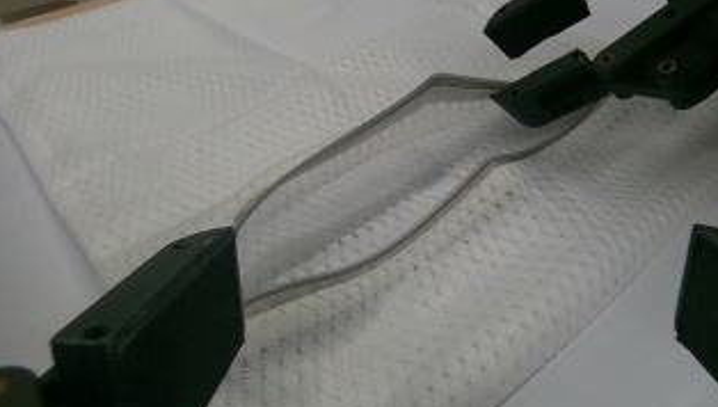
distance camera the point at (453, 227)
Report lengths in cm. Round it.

19 centimetres or so.

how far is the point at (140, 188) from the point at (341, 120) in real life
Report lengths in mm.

Around 98 millimetres.

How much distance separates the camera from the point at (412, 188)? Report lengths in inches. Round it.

Roughly 8 inches from the viewpoint.

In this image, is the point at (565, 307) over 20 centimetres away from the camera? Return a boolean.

false

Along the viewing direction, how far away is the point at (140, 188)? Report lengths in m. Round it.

It's 0.23 metres away.

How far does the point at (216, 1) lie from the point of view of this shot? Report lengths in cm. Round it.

Looks like 38 centimetres.

